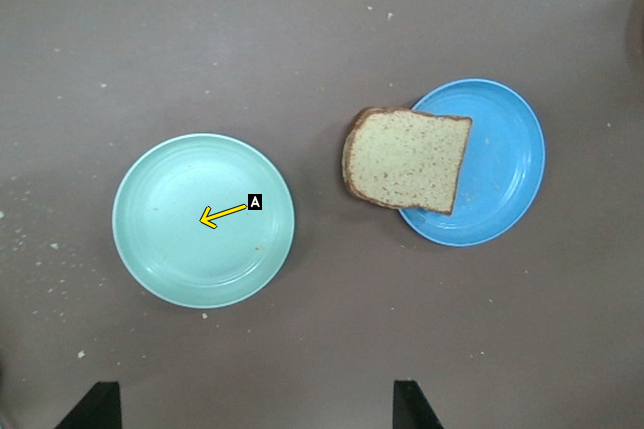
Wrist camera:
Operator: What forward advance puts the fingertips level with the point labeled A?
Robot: 14.5 in or so.
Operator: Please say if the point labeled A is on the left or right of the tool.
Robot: Left!
